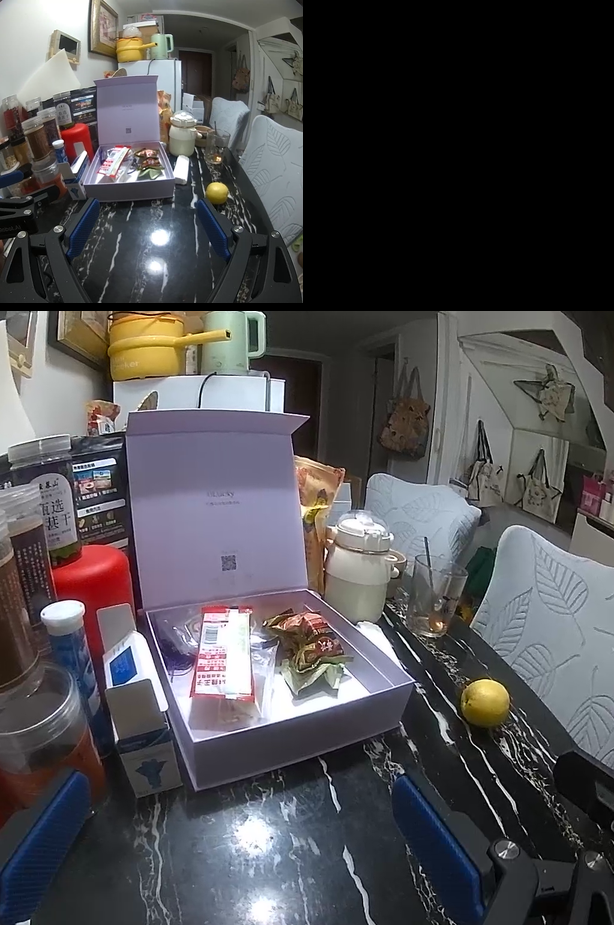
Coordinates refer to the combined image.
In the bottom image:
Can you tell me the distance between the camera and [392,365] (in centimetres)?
257.0

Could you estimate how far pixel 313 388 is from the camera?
3.484 m

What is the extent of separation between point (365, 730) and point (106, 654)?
0.836 feet

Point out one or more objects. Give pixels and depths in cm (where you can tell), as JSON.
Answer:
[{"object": "lavender box", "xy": [301, 704]}, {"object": "black marble table", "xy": [239, 918], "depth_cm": 17.9}, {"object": "red-and-white sachet", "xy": [224, 658], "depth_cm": 35.2}]

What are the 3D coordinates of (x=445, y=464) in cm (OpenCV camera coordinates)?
(82.7, -89.2, 191.1)

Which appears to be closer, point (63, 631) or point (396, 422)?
point (63, 631)

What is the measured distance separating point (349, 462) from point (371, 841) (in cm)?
363.7

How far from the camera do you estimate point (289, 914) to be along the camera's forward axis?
0.187 metres

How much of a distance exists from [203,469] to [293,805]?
38.8 cm

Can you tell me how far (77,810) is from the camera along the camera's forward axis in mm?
82

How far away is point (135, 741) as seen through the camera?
8.76 inches

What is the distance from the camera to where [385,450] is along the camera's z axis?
8.479 feet

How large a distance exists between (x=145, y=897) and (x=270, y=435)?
0.527 m

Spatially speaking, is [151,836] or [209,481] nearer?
[151,836]

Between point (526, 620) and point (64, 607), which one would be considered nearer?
point (64, 607)

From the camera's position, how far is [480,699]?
0.367m

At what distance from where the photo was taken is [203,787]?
268mm

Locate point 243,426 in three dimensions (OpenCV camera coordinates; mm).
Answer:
(-70, -251, 429)
